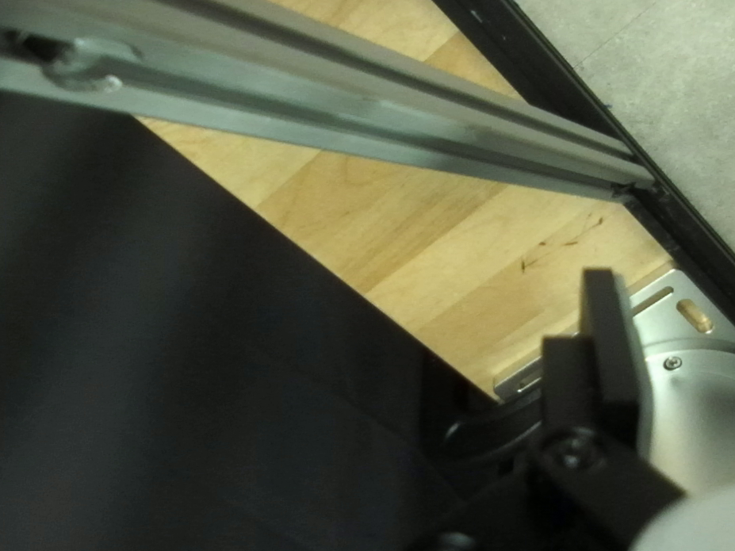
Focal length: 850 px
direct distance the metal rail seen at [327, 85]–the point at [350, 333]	34.3 centimeters
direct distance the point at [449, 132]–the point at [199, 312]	29.6 centimeters
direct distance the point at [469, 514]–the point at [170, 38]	9.0 centimeters
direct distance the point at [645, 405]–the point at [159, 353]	38.4 centimeters
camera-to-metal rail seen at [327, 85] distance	17.1 centimeters
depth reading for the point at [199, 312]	48.6 centimeters
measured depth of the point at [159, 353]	46.5 centimeters
